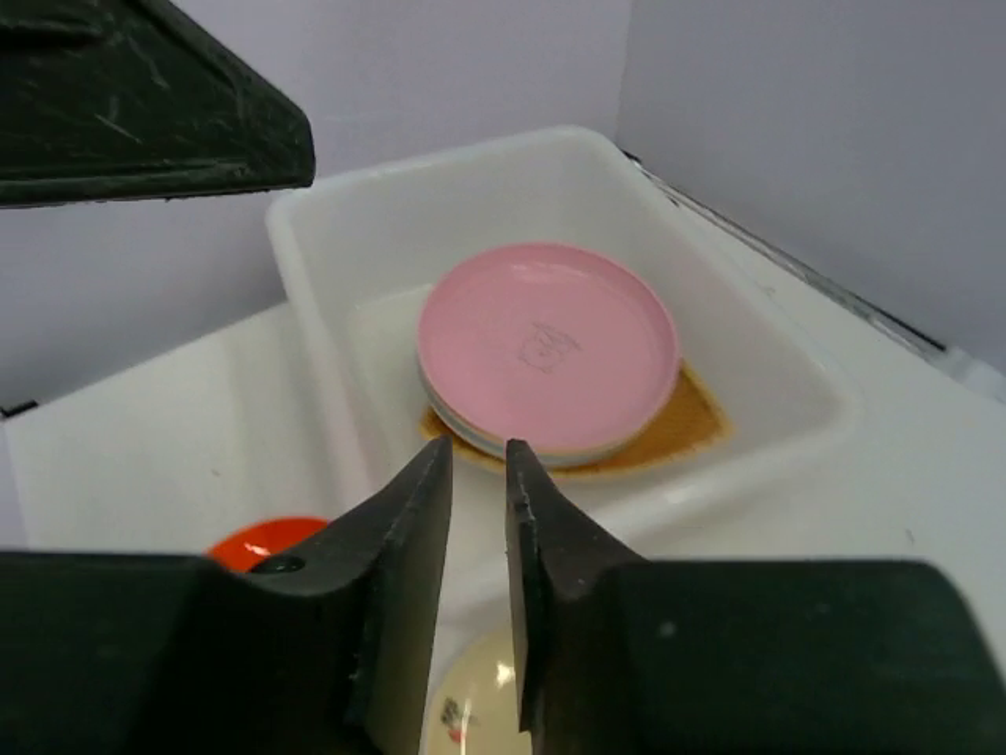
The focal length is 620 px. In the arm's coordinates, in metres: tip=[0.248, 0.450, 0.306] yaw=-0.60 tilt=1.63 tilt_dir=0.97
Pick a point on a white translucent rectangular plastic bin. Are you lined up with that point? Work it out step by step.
White translucent rectangular plastic bin: pixel (365, 239)
Spot straight below the gripper: (510, 741)
Error right in the picture ≈ -0.127 m
Error up in the picture ≈ 0.379 m
Picture right, in the arm's axes = (cos(yaw), sin(yaw)) = (cos(-0.60), sin(-0.60)) = (0.825, -0.565)
Picture up, in the arm's axes = (-sin(yaw), cos(yaw)) = (0.565, 0.825)
Move = error right × picture right + error up × picture up = -0.127 × (0.825, -0.565) + 0.379 × (0.565, 0.825) = (0.109, 0.384) m
New position = tip + move = (0.248, 0.450) + (0.109, 0.384) = (0.357, 0.834) m
Distance to move = √(0.109² + 0.384²) = 0.399 m
Lined up (within 0.02 m)? 0.399 ≥ 0.02, so no
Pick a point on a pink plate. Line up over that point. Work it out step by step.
Pink plate: pixel (550, 346)
Spot straight below the gripper: (510, 741)
Error right in the picture ≈ 0.033 m
Error up in the picture ≈ 0.256 m
Picture right, in the arm's axes = (cos(yaw), sin(yaw)) = (cos(-0.60), sin(-0.60)) = (0.825, -0.565)
Picture up, in the arm's axes = (-sin(yaw), cos(yaw)) = (0.565, 0.825)
Move = error right × picture right + error up × picture up = 0.033 × (0.825, -0.565) + 0.256 × (0.565, 0.825) = (0.172, 0.193) m
New position = tip + move = (0.248, 0.450) + (0.172, 0.193) = (0.420, 0.643) m
Distance to move = √(0.172² + 0.193²) = 0.259 m
Lined up already (within 0.02 m)? 0.259 ≥ 0.02, so no
